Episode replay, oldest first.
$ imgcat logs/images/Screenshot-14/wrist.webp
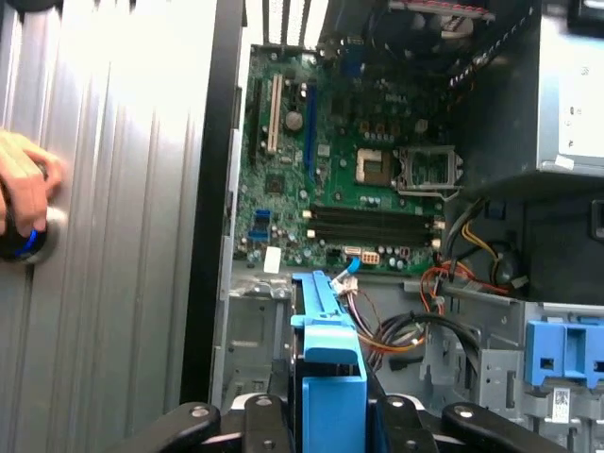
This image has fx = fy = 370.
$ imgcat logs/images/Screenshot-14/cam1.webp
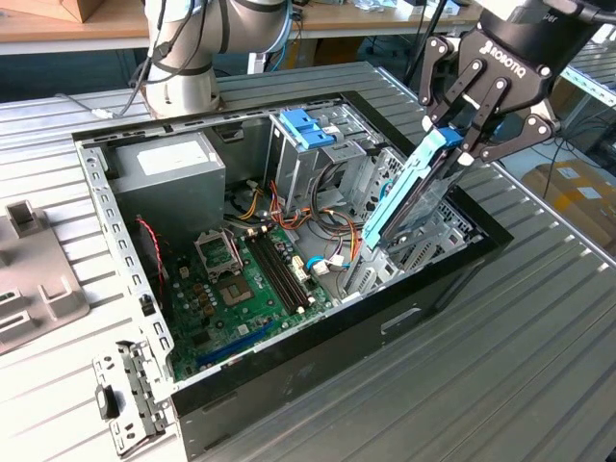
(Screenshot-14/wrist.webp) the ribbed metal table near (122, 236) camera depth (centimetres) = 42.1
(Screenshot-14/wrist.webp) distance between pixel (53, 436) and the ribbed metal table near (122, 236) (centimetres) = 22.9
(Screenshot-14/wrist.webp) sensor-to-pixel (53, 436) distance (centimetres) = 40.2
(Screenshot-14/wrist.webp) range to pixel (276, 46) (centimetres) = 42.5
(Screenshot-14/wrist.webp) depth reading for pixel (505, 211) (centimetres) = 45.2
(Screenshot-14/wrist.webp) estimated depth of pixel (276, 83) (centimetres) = 41.9
